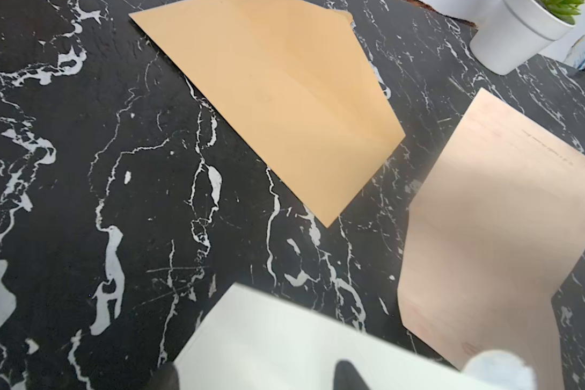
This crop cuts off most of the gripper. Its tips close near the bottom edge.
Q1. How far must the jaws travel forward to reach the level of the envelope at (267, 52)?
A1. 277 mm

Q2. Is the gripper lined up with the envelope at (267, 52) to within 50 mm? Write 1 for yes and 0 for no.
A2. 1

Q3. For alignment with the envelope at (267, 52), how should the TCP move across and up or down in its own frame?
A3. right: 8 mm, then up: 35 mm

